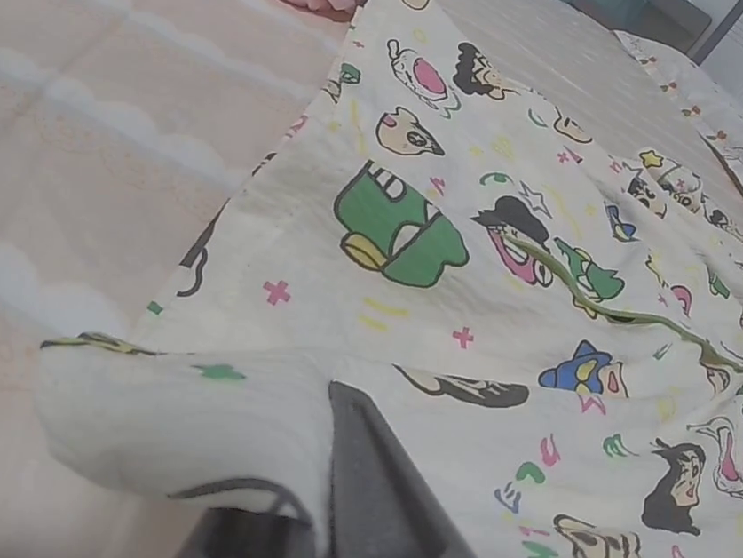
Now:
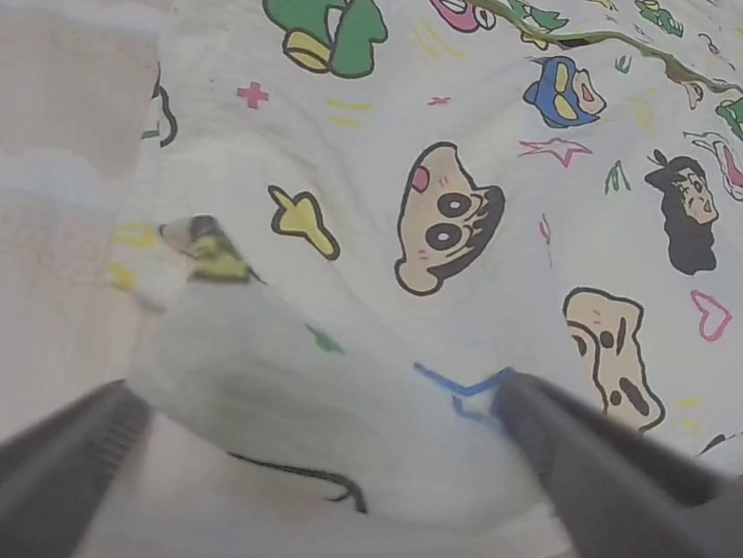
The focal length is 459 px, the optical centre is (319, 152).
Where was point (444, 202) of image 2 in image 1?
moved
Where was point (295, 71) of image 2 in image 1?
moved
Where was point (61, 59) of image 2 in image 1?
out of view
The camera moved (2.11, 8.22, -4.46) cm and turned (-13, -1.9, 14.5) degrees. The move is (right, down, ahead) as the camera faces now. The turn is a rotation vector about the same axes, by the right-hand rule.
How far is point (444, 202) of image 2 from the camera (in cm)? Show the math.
In image 1: it moved, so can't triangulate
Depth ≈ 13.4 cm
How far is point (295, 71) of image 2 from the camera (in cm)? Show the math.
In image 1: it moved, so can't triangulate
Depth ≈ 14.0 cm
